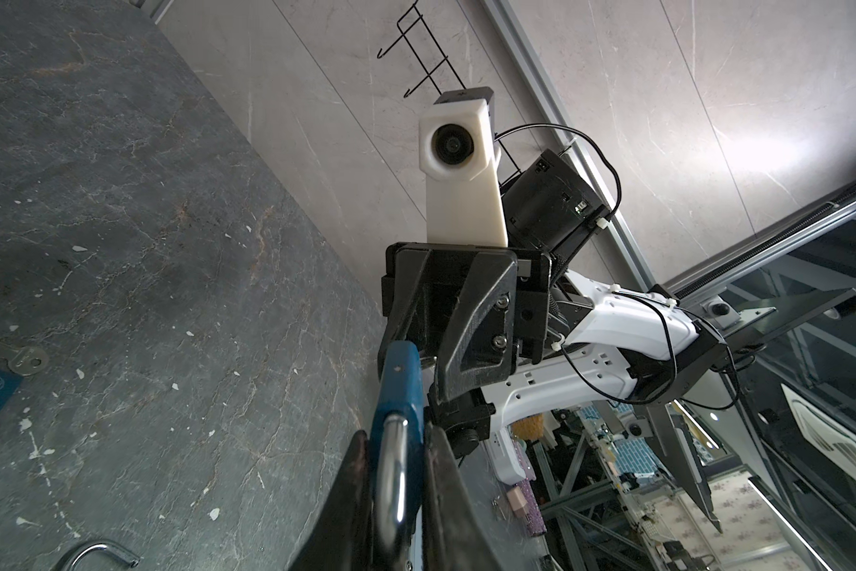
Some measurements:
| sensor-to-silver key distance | 20.2cm |
